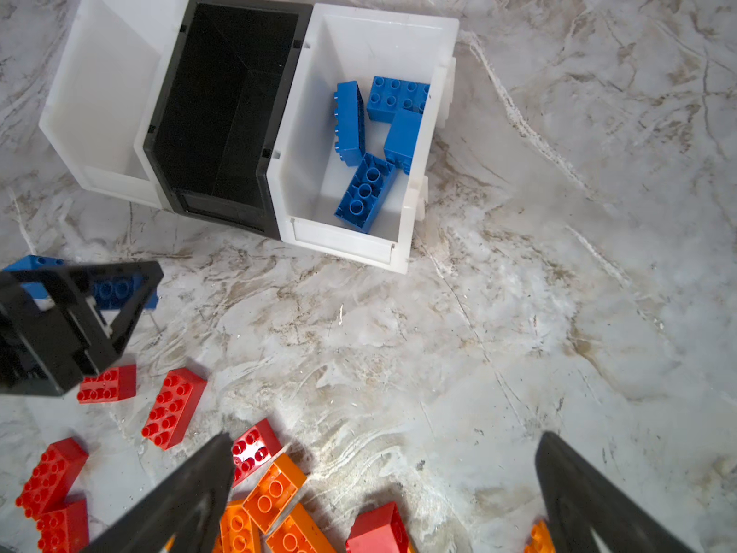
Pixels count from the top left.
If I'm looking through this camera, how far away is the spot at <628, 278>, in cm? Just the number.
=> 25.1
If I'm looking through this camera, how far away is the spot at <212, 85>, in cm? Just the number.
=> 31.4
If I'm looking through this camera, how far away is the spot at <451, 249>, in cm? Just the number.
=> 28.7
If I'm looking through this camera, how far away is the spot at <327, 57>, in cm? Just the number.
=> 27.0
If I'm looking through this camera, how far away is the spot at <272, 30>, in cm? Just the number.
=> 28.4
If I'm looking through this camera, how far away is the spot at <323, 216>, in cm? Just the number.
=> 31.6
